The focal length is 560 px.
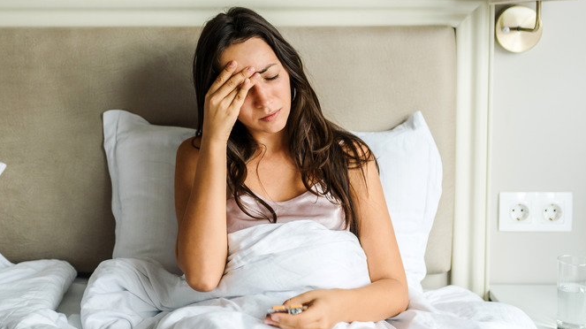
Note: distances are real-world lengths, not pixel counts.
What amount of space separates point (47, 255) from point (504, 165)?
1.31 meters

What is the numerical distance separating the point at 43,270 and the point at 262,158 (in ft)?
2.14

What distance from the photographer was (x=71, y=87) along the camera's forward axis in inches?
60.4

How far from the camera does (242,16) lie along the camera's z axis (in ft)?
4.12

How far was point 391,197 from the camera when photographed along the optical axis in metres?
1.46

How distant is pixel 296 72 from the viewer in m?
1.31

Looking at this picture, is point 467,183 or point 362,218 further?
point 467,183

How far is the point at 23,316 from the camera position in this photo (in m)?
1.12

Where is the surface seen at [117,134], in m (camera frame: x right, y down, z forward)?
(-0.47, -0.08, 1.51)

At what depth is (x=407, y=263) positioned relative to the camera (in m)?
1.45

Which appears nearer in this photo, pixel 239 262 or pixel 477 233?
pixel 239 262

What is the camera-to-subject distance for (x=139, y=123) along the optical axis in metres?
1.53

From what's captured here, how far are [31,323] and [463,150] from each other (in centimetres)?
116

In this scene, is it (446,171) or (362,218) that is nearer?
(362,218)

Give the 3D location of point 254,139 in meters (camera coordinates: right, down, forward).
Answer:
(-0.09, -0.06, 1.38)

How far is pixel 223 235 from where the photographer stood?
120 cm

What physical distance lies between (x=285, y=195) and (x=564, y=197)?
85 cm

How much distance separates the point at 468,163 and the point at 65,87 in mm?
1134

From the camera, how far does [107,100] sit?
154 cm

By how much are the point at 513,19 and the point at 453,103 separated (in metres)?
0.28

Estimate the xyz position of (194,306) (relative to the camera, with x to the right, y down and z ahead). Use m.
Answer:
(-0.20, 0.28, 1.12)
